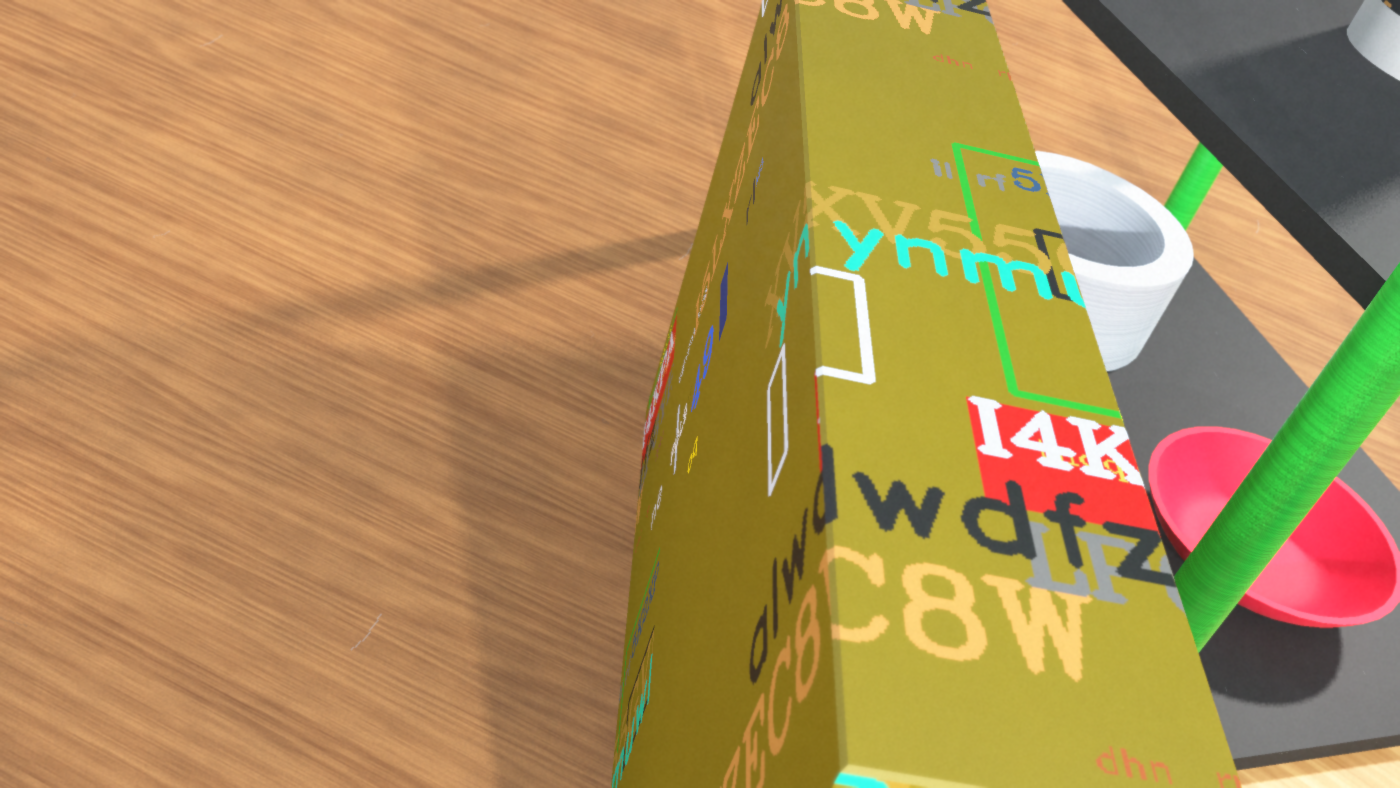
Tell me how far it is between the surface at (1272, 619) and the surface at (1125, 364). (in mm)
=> 141 mm
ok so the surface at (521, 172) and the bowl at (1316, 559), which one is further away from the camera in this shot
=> the surface at (521, 172)
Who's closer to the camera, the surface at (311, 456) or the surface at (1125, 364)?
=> the surface at (311, 456)
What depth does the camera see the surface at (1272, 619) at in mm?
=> 478 mm
